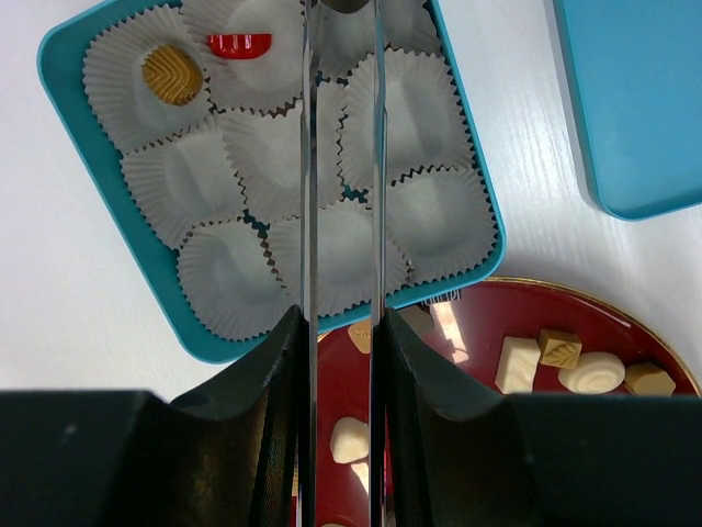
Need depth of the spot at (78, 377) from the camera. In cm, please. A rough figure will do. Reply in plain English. Seen from the camera, the spot at (78, 377) lies at a depth of 32 cm.
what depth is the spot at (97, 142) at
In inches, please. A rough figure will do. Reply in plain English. The range from the camera to the spot at (97, 142) is 9 in.
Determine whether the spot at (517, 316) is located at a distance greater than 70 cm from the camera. No.
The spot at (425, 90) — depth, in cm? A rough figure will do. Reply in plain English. Along the camera's viewing axis, the spot at (425, 90) is 23 cm out.
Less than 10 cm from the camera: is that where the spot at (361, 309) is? No.
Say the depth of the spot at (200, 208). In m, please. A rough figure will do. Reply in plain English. From the viewpoint of this photo, the spot at (200, 208) is 0.27 m away.
